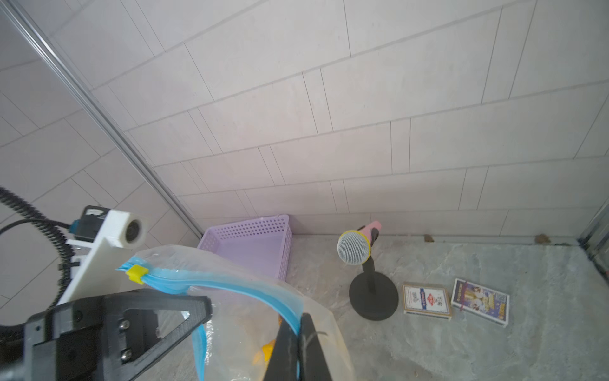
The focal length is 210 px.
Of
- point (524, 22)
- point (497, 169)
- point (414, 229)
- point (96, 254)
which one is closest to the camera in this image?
point (96, 254)

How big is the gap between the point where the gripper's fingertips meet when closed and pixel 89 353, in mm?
193

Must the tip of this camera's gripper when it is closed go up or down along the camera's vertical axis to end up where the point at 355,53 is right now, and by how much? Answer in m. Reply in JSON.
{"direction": "up", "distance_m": 0.303}

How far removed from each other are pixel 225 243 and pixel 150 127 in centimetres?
44.5

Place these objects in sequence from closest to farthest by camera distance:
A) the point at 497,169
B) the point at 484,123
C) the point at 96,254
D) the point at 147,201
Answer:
1. the point at 96,254
2. the point at 484,123
3. the point at 497,169
4. the point at 147,201

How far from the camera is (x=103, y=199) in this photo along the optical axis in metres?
0.674

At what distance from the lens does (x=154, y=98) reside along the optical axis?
56.7 centimetres

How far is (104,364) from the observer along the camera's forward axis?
17.2 cm

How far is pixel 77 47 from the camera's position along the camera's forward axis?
535 mm

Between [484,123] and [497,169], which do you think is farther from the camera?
[497,169]

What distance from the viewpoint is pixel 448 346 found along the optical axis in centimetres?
42.0

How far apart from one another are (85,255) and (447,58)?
560 mm

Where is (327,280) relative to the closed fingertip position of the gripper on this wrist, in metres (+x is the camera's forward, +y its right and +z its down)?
(0.509, 0.091, 0.157)

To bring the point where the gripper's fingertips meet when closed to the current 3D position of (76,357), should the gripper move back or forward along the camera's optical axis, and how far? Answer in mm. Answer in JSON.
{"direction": "forward", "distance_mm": 69}

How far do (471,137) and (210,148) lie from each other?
637 millimetres

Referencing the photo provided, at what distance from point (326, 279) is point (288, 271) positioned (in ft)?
0.412

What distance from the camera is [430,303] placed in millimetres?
470

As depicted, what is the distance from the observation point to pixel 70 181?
608 mm

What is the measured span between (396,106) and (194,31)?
43.4 cm

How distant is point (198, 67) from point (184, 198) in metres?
0.480

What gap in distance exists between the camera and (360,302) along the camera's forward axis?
52.1cm

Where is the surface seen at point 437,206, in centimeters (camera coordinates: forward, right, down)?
(55.2, 36.9, 1.1)

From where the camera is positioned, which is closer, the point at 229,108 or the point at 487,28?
the point at 487,28

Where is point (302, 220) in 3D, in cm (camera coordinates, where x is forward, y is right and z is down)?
(71.8, 2.4, 5.9)

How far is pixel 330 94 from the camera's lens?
44.3cm

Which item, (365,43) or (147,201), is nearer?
(365,43)

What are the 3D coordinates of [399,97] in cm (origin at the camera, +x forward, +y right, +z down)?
(41.5, 20.3, -19.0)
